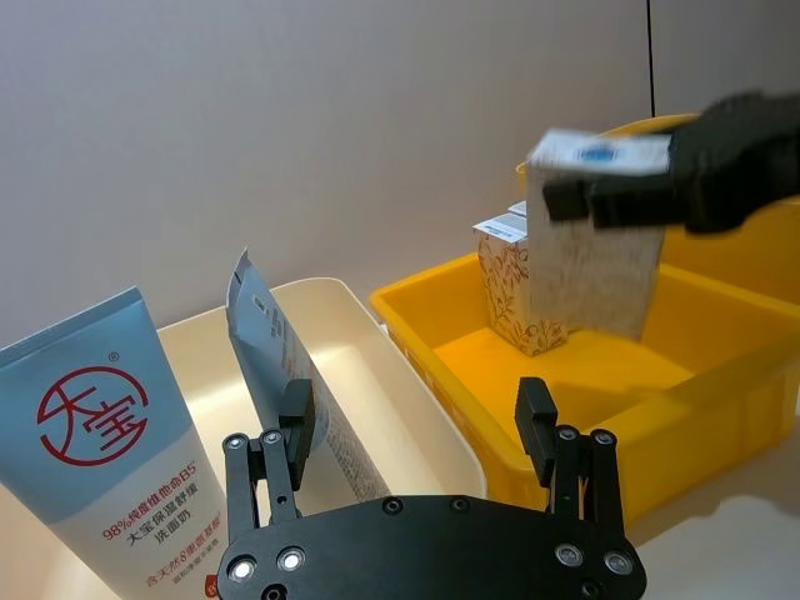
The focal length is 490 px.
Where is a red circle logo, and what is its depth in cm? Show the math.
Location: (93, 409)
Edges: (93, 366), (93, 465)
Size in pixels = 465 - 366 = 99 px
Actual size ≈ 3.9 cm
Depth = focal length · actual size / size in pixels = 490 · 3.9 / 99 = 19.3 cm
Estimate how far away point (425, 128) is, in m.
0.474
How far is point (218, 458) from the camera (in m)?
0.382
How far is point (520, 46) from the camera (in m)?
0.481
